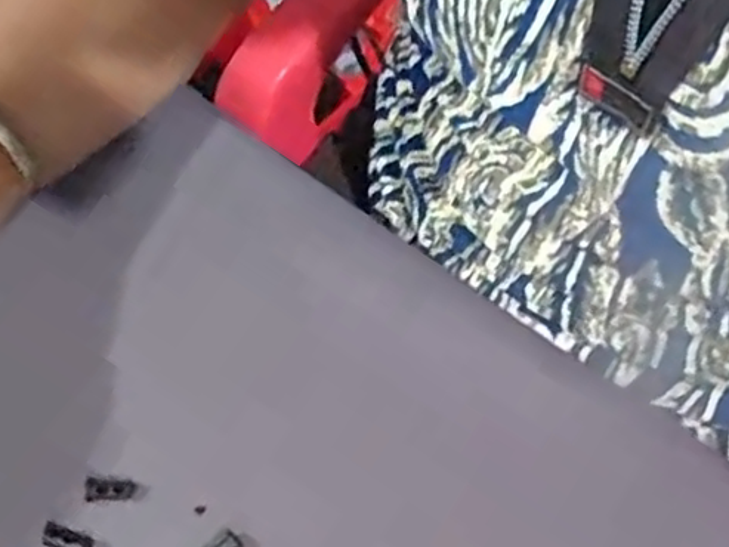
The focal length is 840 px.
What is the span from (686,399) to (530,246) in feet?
0.30

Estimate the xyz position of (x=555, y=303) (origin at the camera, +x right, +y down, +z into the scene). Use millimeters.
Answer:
(75, 12, 321)

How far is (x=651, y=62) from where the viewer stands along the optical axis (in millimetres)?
225

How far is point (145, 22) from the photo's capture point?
0.35 m

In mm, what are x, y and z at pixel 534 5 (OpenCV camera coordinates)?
(51, -80, 249)

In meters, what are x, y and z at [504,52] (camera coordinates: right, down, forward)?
(0.046, -0.072, 0.271)

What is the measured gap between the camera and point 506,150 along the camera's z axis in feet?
0.99

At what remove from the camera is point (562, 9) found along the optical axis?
0.24 metres

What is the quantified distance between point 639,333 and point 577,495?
0.213ft

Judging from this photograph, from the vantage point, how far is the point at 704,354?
0.31 metres

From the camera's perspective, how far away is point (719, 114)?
0.22 m

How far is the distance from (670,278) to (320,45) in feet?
0.80

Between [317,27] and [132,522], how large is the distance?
257mm

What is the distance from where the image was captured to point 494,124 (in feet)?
1.00

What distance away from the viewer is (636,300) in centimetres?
29.2

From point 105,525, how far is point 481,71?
20.7 cm

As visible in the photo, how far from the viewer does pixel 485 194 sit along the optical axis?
31.1 cm

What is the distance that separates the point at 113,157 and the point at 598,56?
22.3 cm
